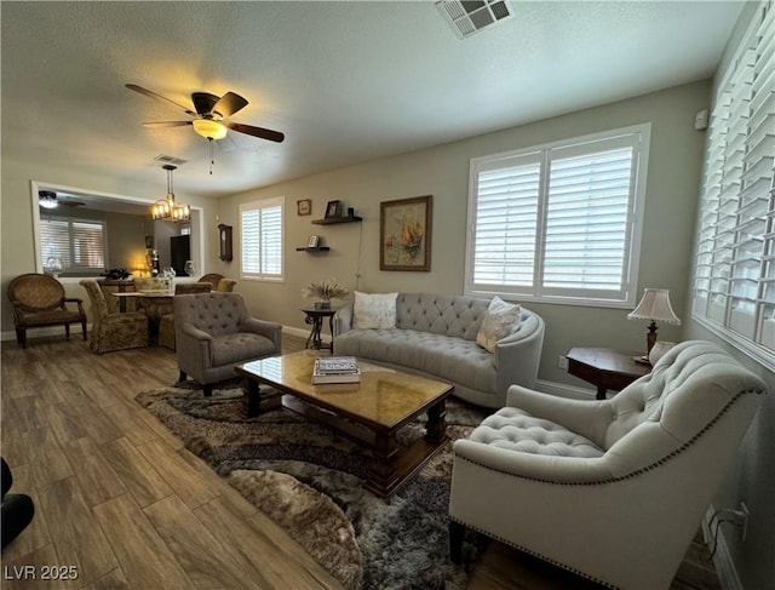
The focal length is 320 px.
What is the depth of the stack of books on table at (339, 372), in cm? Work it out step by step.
Edge pixels: (313, 371), (360, 369)
Physical span ≈ 31.7 cm
Apparent span = sqrt((360 - 313)^2 + (371 - 369)^2) = 47 px
Distance = focal length * physical span / apparent span = 320 * 31.7 / 47 = 215.8 cm
